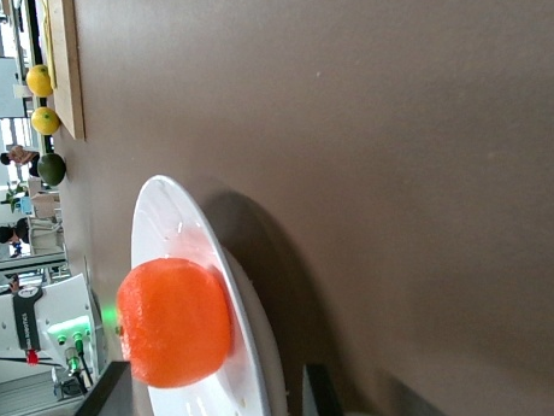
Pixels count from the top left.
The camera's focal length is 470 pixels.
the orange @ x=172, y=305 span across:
5.8 centimeters
